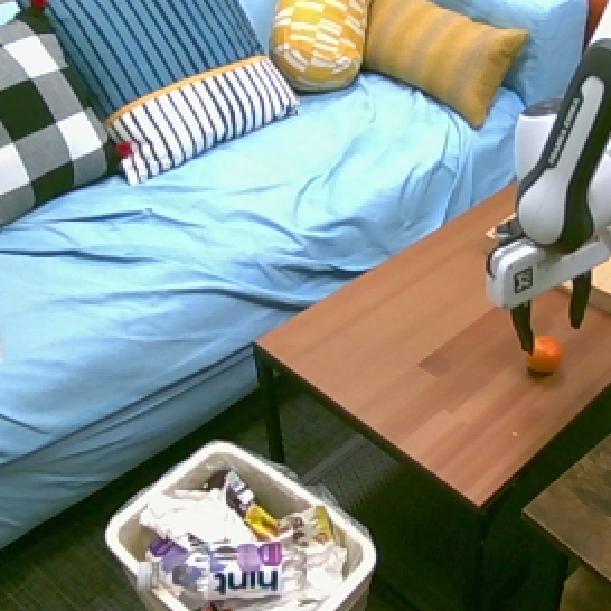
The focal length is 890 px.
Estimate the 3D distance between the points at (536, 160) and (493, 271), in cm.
15.6
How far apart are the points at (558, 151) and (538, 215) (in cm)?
7.9
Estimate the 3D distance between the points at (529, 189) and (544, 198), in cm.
2.5
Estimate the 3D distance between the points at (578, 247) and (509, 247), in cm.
15.6
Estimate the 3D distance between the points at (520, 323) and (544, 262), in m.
0.10
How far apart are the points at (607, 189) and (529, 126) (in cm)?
13.4
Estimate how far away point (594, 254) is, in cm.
121.3
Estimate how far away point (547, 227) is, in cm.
98.2
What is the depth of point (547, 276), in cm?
117.4
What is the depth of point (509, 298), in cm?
114.7
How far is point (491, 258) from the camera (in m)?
1.12
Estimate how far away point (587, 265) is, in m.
1.21
